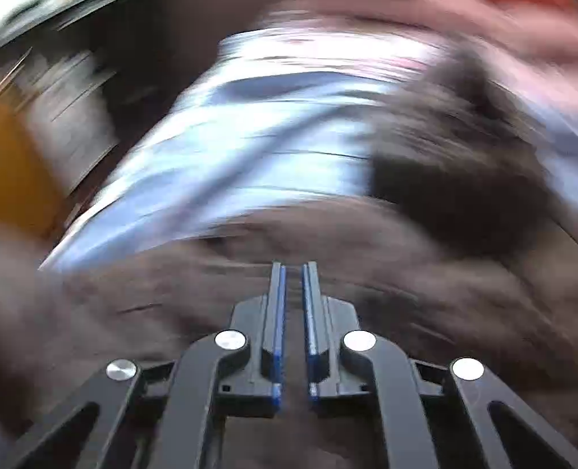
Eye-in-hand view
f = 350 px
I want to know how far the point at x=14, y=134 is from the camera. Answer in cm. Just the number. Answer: 92.9
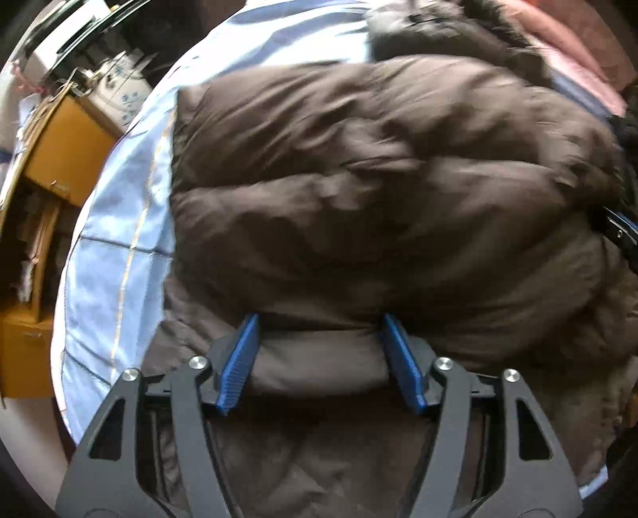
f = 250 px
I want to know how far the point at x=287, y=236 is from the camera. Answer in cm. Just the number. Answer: 11.2
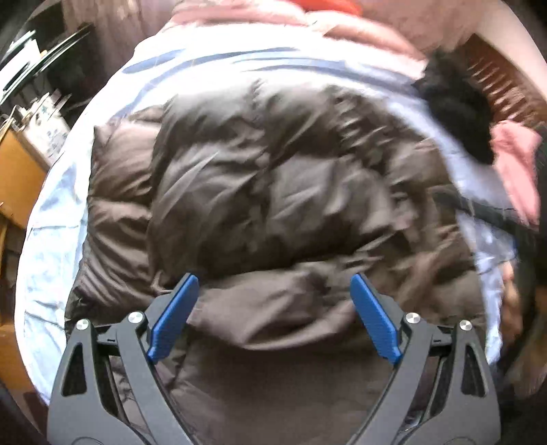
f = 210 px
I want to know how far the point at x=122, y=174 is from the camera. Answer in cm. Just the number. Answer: 23.0
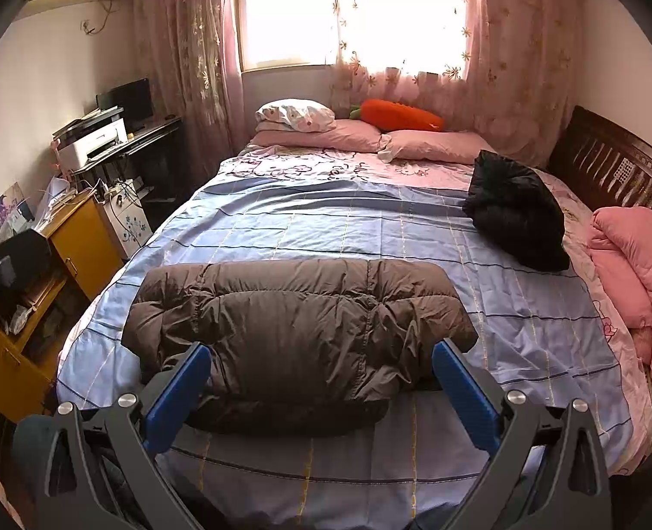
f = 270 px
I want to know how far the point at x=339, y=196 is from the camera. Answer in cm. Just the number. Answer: 97.5
